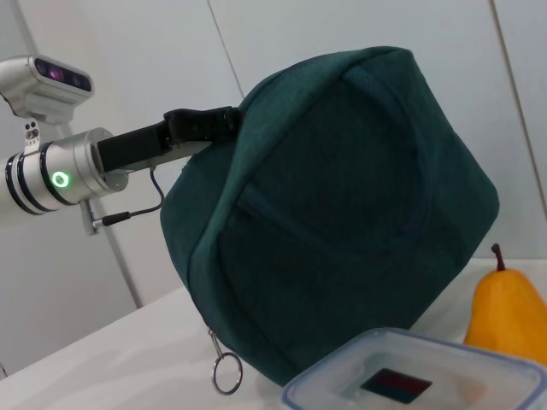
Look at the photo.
bag pixel:
342,222
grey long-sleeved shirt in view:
nope
